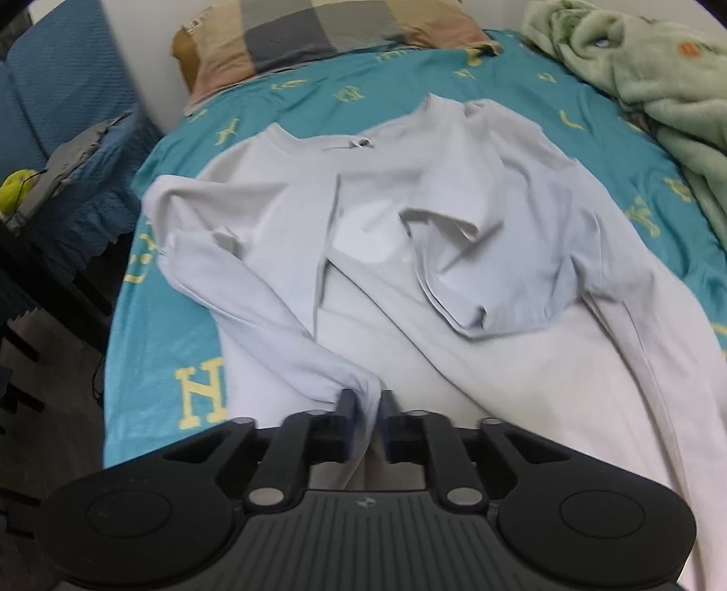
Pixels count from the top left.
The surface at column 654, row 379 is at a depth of 13.8 centimetres.
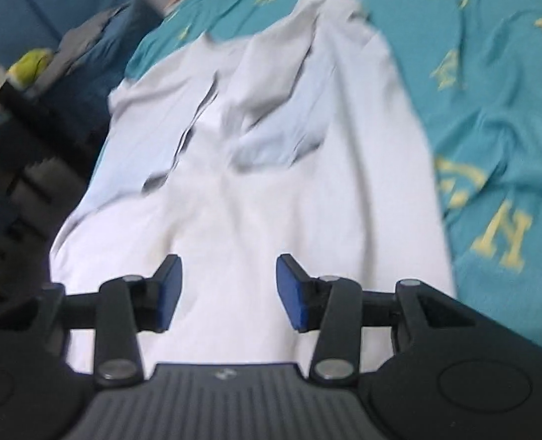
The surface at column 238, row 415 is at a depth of 5.0 centimetres.
